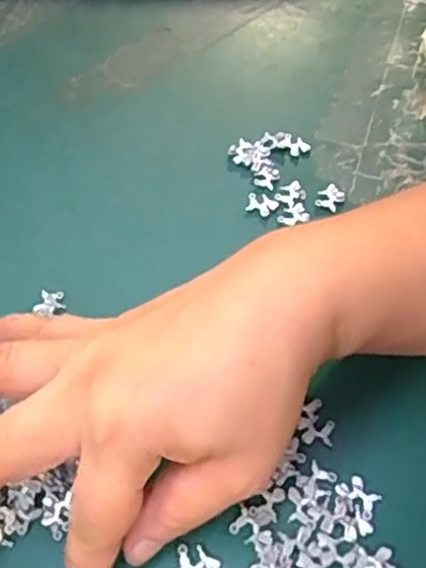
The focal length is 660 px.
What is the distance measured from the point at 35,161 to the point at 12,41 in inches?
4.22

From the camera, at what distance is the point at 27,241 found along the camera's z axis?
1.078 ft

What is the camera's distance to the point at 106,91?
0.389 meters

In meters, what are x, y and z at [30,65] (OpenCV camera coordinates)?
(-0.116, -0.139, 0.396)

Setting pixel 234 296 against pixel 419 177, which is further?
pixel 419 177

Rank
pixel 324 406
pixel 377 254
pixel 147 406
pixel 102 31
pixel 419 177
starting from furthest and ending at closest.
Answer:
pixel 102 31
pixel 419 177
pixel 324 406
pixel 377 254
pixel 147 406

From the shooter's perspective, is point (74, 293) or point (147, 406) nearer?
point (147, 406)

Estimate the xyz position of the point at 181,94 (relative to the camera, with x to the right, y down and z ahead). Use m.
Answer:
(-0.019, -0.116, 0.388)

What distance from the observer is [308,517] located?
268 mm

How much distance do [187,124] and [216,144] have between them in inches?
0.97

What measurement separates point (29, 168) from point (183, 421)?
19.9 centimetres

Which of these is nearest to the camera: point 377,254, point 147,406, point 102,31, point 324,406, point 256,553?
point 147,406

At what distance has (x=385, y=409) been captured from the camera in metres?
0.295

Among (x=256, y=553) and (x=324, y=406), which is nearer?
(x=256, y=553)

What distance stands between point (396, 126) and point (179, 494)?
24.2 cm

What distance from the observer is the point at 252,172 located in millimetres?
353

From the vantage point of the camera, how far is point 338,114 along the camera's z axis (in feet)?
1.240

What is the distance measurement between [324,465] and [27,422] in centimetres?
12.3

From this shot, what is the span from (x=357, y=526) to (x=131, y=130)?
0.231m

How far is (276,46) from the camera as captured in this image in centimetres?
39.8

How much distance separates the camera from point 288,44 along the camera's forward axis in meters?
0.400

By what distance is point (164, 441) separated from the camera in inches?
8.30

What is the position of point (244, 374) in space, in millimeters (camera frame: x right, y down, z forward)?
(9, 28, 215)
